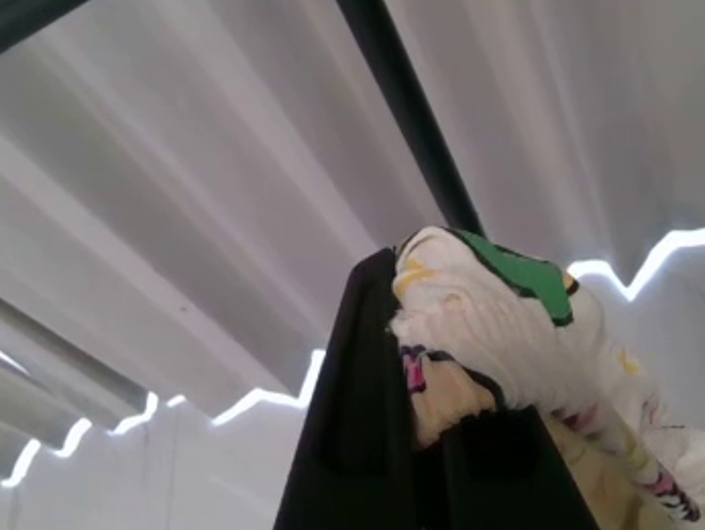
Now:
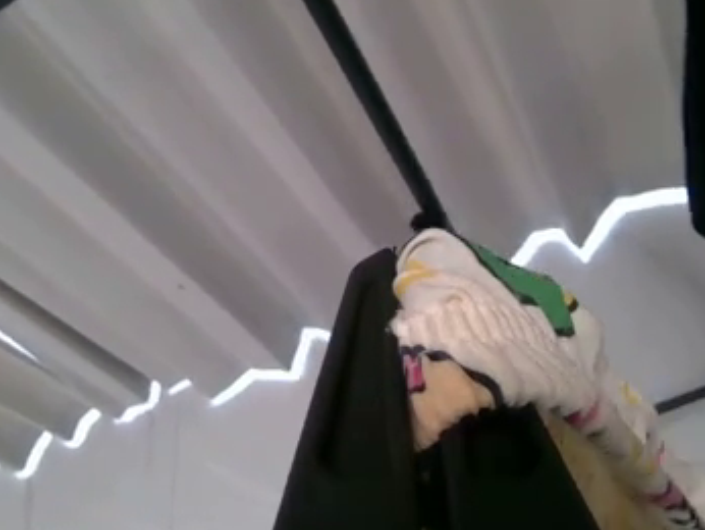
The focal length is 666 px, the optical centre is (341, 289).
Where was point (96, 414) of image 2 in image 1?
[88, 424]
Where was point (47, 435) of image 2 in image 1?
[35, 443]
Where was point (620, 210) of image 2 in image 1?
[673, 245]
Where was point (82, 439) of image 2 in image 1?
[73, 448]
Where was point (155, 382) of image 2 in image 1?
[152, 393]
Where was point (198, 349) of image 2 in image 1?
[200, 365]
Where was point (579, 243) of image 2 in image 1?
[626, 279]
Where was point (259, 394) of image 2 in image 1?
[264, 415]
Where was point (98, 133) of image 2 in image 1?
[98, 144]
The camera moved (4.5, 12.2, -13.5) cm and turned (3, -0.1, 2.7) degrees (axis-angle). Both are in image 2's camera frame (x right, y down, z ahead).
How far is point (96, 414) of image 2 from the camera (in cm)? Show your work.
In image 1: (88, 424)
Lens distortion: small
With the camera's turn undone = (88, 424) rotated by (-3, 0.1, -2.7) degrees = (94, 473)
Shift in y = 473 − 414 = 59 px
Pixels from centre = 473 − 289 = 184 px
Depth = (focal length × move down − pixels from centre × move ahead) ÷ shift = (666 × 12.2 − 184 × (-13.5)) ÷ 59 = (8125.2 − (-2484)) ÷ 59 = 10609.2 ÷ 59 = 179.8 cm
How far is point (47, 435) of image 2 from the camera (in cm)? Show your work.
In image 1: (35, 443)
Lens distortion: small
With the camera's turn undone = (35, 443) rotated by (-3, 0.1, -2.7) degrees = (41, 495)
Shift in y = 495 − 435 = 60 px
Pixels from centre = 495 − 289 = 206 px
Depth = (focal length × move down − pixels from centre × move ahead) ÷ shift = (666 × 12.2 − 206 × (-13.5)) ÷ 60 = (8125.2 − (-2781)) ÷ 60 = 10906.2 ÷ 60 = 181.8 cm
